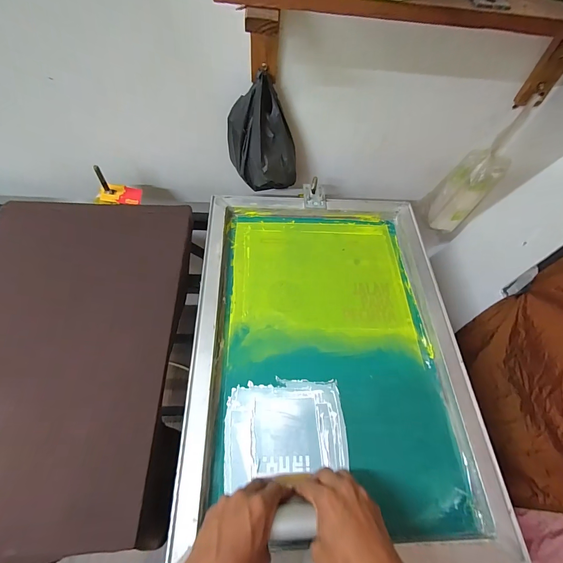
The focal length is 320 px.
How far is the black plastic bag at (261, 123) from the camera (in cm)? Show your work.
Endpoints: (257, 74), (293, 184)
Real size ≈ 25.1 cm
Apparent size = √((293 − 257)² + (184 − 74)²) = 116 px
Distance = focal length × real size ÷ apparent size = 320 × 25.1 ÷ 116 = 69.2 cm
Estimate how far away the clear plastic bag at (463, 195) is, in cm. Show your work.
Endpoints: (496, 154), (431, 228)
Real size ≈ 26.2 cm
Apparent size = √((496 − 431)² + (228 − 154)²) = 98 px
Distance = focal length × real size ÷ apparent size = 320 × 26.2 ÷ 98 = 85.6 cm
